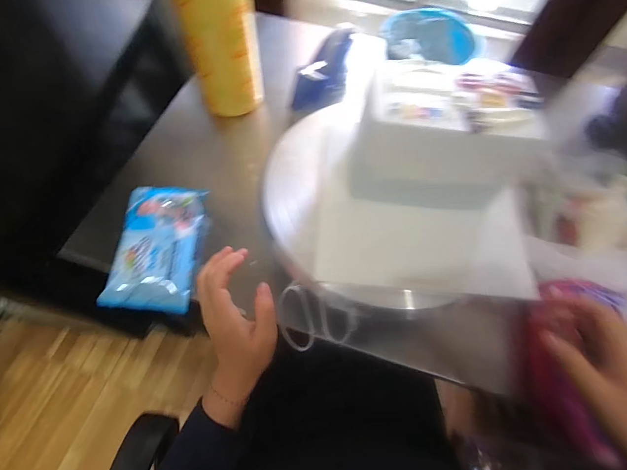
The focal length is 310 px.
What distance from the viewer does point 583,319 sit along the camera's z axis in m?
0.274

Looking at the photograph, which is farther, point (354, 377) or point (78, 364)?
point (78, 364)

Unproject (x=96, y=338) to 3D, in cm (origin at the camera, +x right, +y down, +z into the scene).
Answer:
(-76.7, 36.5, 110.5)

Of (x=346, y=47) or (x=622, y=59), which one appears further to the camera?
(x=622, y=59)

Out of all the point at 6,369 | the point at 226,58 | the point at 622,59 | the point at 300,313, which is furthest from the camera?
the point at 6,369

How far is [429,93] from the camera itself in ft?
0.873

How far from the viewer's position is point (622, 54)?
631 mm

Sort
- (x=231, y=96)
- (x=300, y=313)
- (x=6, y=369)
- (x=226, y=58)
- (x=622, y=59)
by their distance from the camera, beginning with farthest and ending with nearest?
(x=6, y=369), (x=622, y=59), (x=231, y=96), (x=226, y=58), (x=300, y=313)

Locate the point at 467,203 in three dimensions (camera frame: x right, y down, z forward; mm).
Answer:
(157, -32, 320)

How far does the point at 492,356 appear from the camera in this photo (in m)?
0.424

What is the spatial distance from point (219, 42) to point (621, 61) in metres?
0.786

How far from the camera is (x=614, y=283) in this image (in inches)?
17.74

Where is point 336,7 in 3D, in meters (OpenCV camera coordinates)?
(0.133, -1.325, 1.822)

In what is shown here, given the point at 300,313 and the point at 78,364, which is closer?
the point at 300,313

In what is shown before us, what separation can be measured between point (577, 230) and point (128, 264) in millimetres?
647

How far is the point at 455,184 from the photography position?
31.7 centimetres

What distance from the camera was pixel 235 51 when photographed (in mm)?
488

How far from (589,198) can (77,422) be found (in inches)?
56.34

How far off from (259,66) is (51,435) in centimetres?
125.1

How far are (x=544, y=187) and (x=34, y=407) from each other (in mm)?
1523

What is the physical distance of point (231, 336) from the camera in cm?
27.6

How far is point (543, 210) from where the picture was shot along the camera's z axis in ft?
1.657

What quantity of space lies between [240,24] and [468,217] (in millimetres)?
431
